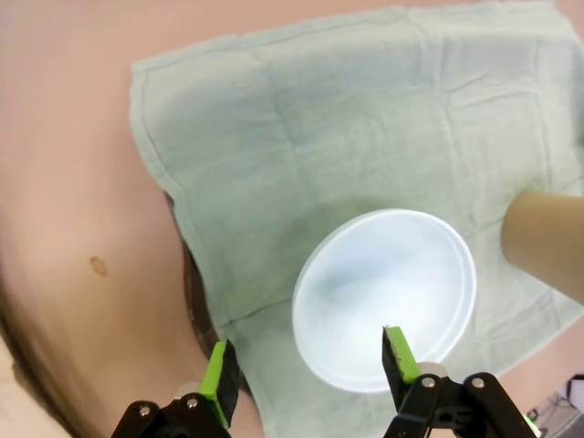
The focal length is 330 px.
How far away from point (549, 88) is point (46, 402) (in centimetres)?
55.2

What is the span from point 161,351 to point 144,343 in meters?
0.013

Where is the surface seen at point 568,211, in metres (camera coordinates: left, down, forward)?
(-0.204, -0.011, 0.176)

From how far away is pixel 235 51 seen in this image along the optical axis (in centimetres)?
19.2

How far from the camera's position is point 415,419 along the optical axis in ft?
0.271

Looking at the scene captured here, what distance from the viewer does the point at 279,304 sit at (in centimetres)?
22.1

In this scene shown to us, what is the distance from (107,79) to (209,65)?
0.068 metres

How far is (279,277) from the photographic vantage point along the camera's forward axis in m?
0.219

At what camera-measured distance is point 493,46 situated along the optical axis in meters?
0.216

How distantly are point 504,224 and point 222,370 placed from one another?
0.829ft

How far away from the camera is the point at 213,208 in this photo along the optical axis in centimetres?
20.2

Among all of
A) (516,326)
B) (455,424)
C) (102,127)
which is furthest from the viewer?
(516,326)

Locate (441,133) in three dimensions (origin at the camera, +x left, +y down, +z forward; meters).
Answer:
(-0.117, -0.070, 0.226)

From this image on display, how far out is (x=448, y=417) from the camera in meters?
0.085

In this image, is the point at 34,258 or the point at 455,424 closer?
the point at 455,424

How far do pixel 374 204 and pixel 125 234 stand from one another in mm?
169

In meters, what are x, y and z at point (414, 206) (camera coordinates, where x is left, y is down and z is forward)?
(-0.094, -0.014, 0.231)

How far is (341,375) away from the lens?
0.643ft

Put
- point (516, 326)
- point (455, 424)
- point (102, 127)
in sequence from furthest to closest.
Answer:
point (516, 326) → point (102, 127) → point (455, 424)

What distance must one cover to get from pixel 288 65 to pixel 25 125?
0.183 m

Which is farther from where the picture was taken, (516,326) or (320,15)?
(516,326)

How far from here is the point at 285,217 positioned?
0.703 feet
